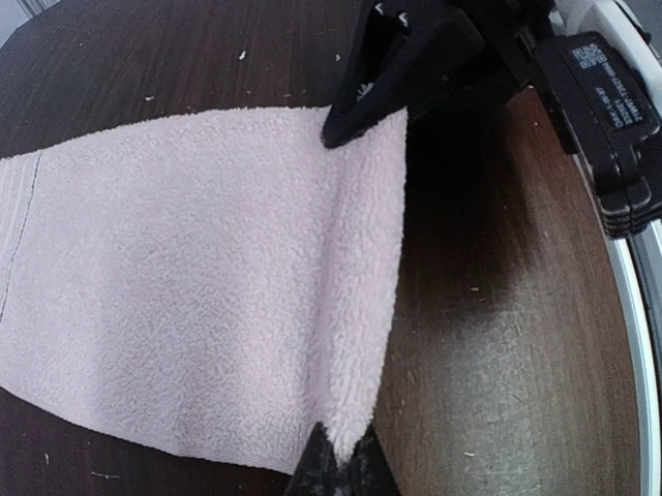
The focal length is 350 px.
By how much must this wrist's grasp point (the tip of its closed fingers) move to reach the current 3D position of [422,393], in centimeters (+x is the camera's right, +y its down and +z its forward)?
(2.9, -0.3, 2.7)

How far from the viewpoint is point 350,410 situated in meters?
0.09

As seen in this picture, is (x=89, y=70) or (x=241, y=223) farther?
(x=89, y=70)

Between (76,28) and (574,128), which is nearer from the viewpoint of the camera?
(574,128)

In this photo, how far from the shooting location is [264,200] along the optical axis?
0.490ft

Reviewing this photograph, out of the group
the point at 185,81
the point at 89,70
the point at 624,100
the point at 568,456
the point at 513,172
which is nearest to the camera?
the point at 624,100

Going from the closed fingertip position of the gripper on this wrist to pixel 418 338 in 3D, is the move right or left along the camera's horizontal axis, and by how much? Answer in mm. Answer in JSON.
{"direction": "right", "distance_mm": 28}

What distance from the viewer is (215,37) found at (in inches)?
8.28

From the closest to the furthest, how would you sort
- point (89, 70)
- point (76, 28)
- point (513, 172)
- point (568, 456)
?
point (568, 456)
point (513, 172)
point (89, 70)
point (76, 28)

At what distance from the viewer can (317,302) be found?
12.7 centimetres

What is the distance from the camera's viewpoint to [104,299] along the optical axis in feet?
0.46

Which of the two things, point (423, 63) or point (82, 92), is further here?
point (82, 92)

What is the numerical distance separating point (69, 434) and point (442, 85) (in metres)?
0.23

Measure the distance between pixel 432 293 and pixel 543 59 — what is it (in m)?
0.09

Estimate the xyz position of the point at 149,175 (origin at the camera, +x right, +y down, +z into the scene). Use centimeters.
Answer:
(-9.8, -4.3, 15.8)

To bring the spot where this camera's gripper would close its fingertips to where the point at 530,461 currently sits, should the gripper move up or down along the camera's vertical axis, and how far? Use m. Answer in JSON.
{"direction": "down", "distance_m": 0.026}

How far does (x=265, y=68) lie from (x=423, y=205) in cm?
13.1

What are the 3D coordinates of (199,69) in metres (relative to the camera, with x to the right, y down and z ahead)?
(-0.094, -0.126, 0.197)

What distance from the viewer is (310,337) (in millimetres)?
124

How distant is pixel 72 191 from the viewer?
0.522ft

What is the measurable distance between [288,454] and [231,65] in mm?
218

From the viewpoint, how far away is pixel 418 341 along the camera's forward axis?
0.13m

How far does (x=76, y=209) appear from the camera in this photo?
0.16 meters

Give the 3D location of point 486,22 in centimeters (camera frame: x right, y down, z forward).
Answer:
(4.9, -7.8, 9.0)

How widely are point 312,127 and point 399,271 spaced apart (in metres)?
0.08

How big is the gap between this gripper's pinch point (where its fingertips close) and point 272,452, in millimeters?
38

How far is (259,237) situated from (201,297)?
0.04 metres
